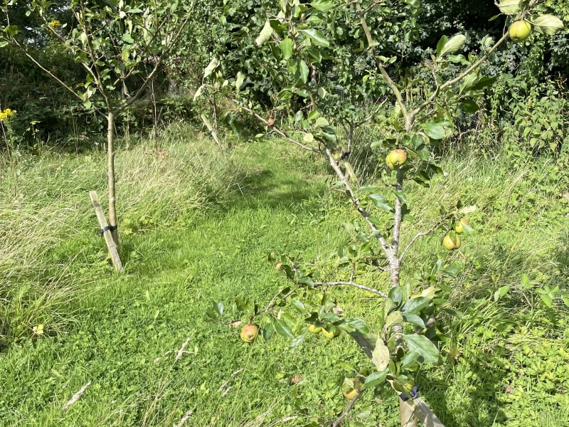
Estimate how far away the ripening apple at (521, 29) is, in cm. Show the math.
Opposite edges: (508, 30), (531, 30)
Real size ≈ 6.0 cm
Size in the image = 531 − 508 = 23 px
Focal length ≈ 430 px
Distance from the camera = focal length × real size ÷ size in the image = 430 × 6.0 ÷ 23 = 112.2 cm
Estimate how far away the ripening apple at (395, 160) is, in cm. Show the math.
Opposite edges: (385, 159), (407, 159)
Real size ≈ 6.7 cm
Size in the image = 407 − 385 = 22 px
Distance from the camera = focal length × real size ÷ size in the image = 430 × 6.7 ÷ 22 = 131.0 cm
